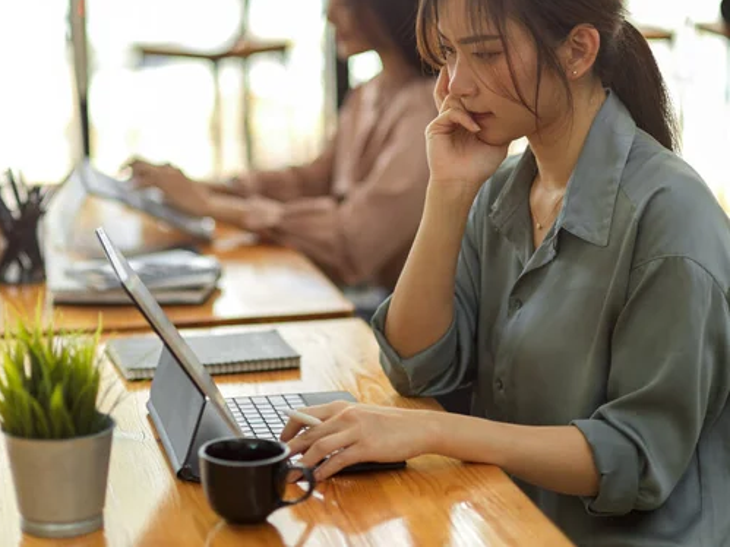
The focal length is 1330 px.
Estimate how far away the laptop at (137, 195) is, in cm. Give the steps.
Endpoints: (77, 171), (214, 231)
Actual size: about 27.5 cm
Size in the image = sqrt((214 - 77)^2 + (231 - 171)^2) = 150 px
Distance = focal length * actual size / size in the image = 1330 * 27.5 / 150 = 243.8 cm
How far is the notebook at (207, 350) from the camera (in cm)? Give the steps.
Endpoints: (111, 360), (295, 350)
Actual size: about 23.7 cm
Size in the image = sqrt((295 - 111)^2 + (360 - 350)^2) = 184 px
Distance = focal length * actual size / size in the image = 1330 * 23.7 / 184 = 171.3 cm
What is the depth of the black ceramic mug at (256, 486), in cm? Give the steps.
Endpoints: (200, 480), (315, 481)
Actual size: about 10.0 cm
Size in the image = sqrt((315 - 200)^2 + (481 - 480)^2) = 115 px
Distance = focal length * actual size / size in the image = 1330 * 10.0 / 115 = 115.7 cm
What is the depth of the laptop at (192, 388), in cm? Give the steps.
Endpoints: (96, 230), (353, 402)
Actual size: about 30.9 cm
Size in the image = sqrt((353 - 96)^2 + (402 - 230)^2) = 309 px
Distance = focal length * actual size / size in the image = 1330 * 30.9 / 309 = 133.0 cm
